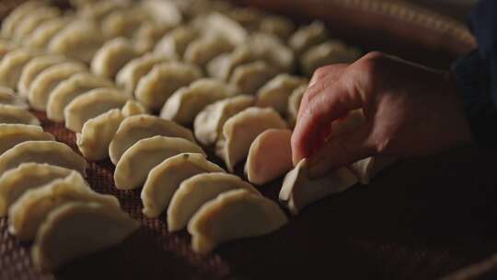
**Question:** Where along the depth axis is the dumpling located at column 49, row 202, counting from the camera?
**Answer:** 22.0 inches

